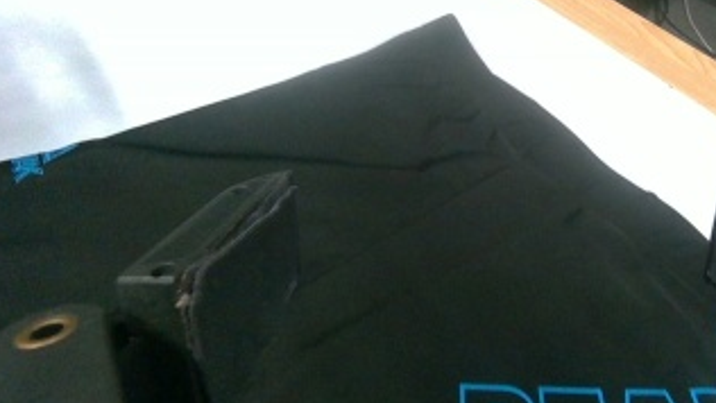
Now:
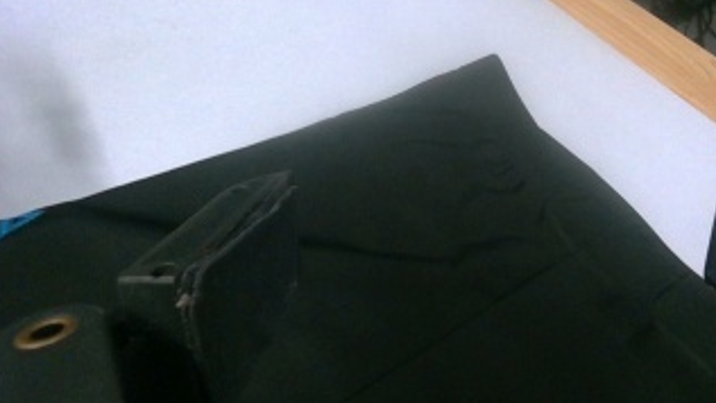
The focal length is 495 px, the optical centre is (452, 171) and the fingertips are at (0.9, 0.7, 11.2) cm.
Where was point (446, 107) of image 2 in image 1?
[411, 57]
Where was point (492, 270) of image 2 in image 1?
[453, 174]
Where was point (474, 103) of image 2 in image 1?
[434, 53]
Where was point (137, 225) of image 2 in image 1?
[158, 152]
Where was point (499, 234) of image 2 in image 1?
[458, 149]
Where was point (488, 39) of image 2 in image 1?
[447, 6]
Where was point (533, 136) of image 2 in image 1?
[487, 79]
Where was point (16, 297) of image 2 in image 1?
[65, 206]
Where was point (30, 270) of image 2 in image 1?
[73, 186]
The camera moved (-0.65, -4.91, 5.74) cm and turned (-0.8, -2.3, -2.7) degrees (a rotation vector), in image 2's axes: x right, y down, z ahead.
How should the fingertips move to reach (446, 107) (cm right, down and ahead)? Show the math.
Match in image 1: (411, 57)
Lens distortion: small
With the camera's turn undone = (411, 57) rotated by (0.8, 2.3, 2.7) degrees = (436, 49)
Shift in y = 49 - 107 = -58 px
Pixels from centre = 49 - 171 = -122 px
Depth = (focal length × move down - pixels from centre × move ahead) / shift = (495 × (-4.91) - (-122) × 5.74) / (-58) = (-2430.45 - (-700.28)) / (-58) = -1730.17 / (-58) = 29.8 cm
Right of the camera = (x - centre x) × depth / focal length = (446 - 452) × 29.8 / 495 = -0.4 cm
Down from the camera = (y - centre y) × depth / focal length = (107 - 171) × 29.8 / 495 = -3.9 cm
Offset = (right, down, depth) - fingertips = (-0.4, -3.9, 29.8) - (0.9, 0.7, 11.2) = (-1.3, -4.6, 18.6) cm
Would closing now pinch that exact spot? no
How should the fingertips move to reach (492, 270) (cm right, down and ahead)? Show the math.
Match in image 1: (453, 174)
Lens distortion: small
With the camera's turn undone = (453, 174) rotated by (0.8, 2.3, 2.7) degrees = (473, 168)
Shift in y = 168 - 270 = -102 px
Pixels from centre = 168 - 171 = -3 px
Depth = (focal length × move down - pixels from centre × move ahead) / shift = (495 × (-4.91) - (-3) × 5.74) / (-102) = (-2430.45 - (-17.22)) / (-102) = -2413.23 / (-102) = 23.7 cm
Right of the camera = (x - centre x) × depth / focal length = (492 - 452) × 23.7 / 495 = 1.9 cm
Down from the camera = (y - centre y) × depth / focal length = (270 - 171) × 23.7 / 495 = 4.7 cm
Offset = (right, down, depth) - fingertips = (1.9, 4.7, 23.7) - (0.9, 0.7, 11.2) = (1.0, 4.0, 12.5) cm
Would closing now pinch that exact spot? no
